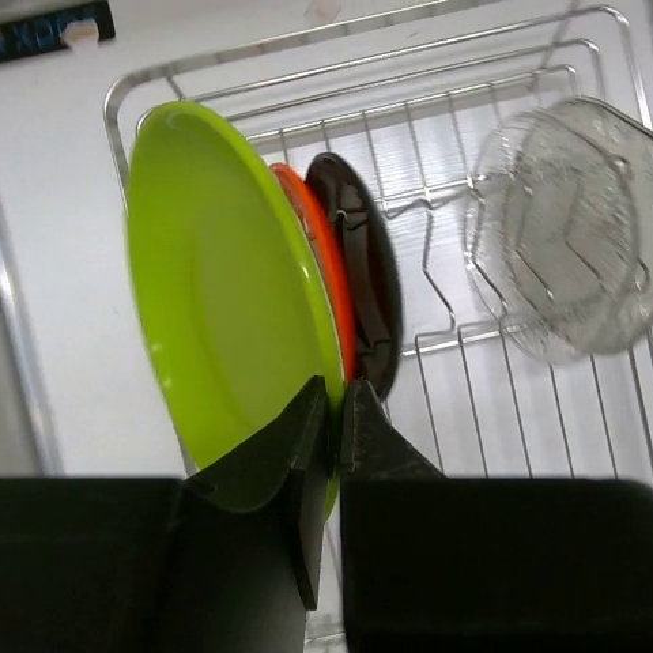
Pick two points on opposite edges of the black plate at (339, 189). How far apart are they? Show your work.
Actual size: about 12.6 cm
Opposite edges: (333, 154), (393, 382)
Apparent size = sqrt((393 - 333)^2 + (382 - 154)^2) = 236 px
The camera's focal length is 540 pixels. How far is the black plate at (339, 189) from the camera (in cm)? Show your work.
Depth = focal length * actual size / apparent size = 540 * 12.6 / 236 = 28.8 cm
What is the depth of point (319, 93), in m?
0.39
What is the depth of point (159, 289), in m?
0.23
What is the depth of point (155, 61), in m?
0.39
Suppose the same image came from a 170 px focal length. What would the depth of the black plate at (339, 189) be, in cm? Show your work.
Depth = focal length * actual size / apparent size = 170 * 12.6 / 236 = 9.1 cm
